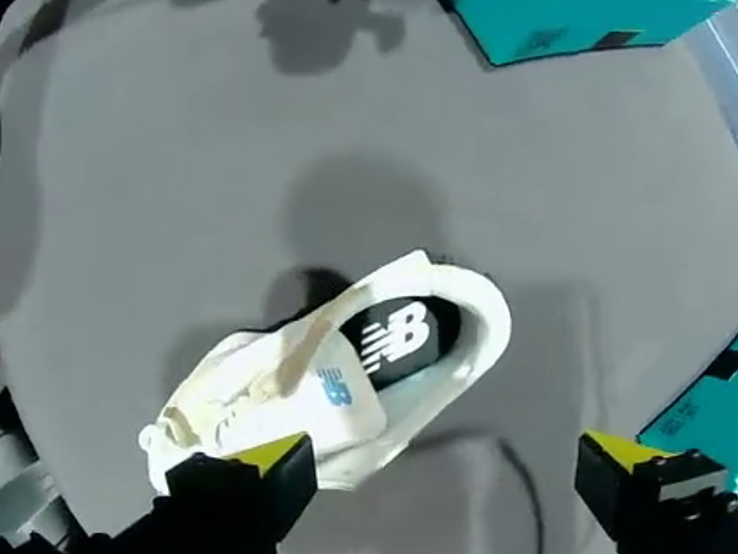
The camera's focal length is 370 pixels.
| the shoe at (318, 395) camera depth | 0.190 metres |
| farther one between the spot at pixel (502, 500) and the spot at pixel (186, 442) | the spot at pixel (502, 500) |
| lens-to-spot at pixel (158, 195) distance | 0.275 metres |
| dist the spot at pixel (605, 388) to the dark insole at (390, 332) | 0.222 metres |
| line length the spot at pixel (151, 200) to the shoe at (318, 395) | 0.221 metres |
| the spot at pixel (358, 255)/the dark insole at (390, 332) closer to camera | the dark insole at (390, 332) |
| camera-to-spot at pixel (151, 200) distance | 0.275 metres |
